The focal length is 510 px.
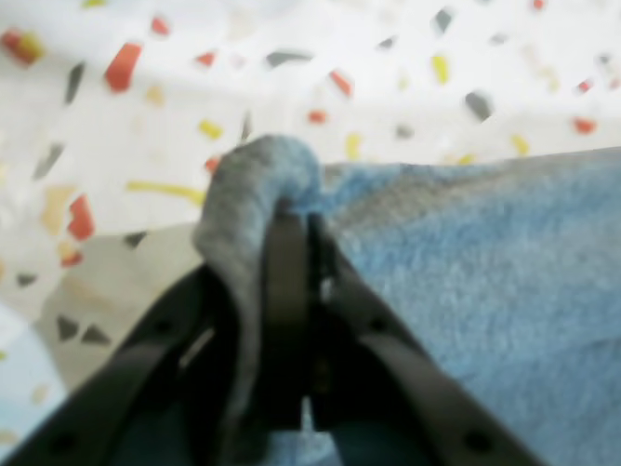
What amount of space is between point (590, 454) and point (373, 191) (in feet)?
0.505

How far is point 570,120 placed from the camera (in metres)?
0.254

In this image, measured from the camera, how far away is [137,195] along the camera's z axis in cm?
18.6

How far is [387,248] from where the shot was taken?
7.60 inches

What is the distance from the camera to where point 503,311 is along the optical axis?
210 millimetres

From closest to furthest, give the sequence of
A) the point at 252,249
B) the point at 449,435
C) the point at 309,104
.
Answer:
the point at 449,435 → the point at 252,249 → the point at 309,104

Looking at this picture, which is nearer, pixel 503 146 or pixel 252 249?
pixel 252 249

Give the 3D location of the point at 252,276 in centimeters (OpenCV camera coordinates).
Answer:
(-1.2, 0.9, 10.0)

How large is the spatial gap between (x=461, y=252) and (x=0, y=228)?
17.2 cm

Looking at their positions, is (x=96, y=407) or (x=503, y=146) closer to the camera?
(x=96, y=407)

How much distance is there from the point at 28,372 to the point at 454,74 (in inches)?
8.38

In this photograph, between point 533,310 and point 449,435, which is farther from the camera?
point 533,310

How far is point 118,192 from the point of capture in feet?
0.605

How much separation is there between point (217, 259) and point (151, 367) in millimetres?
32

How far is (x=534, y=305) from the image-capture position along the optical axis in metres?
0.215

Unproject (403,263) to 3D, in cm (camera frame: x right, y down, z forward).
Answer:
(3.5, 1.2, 19.6)

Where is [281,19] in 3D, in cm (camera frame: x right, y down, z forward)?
(-1.3, -8.6, 21.4)

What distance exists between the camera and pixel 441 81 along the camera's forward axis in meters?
0.234

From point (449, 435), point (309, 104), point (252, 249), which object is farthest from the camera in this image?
point (309, 104)

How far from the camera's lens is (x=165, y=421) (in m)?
0.075

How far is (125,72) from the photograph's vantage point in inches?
7.51

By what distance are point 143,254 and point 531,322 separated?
0.525ft

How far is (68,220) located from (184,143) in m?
0.052
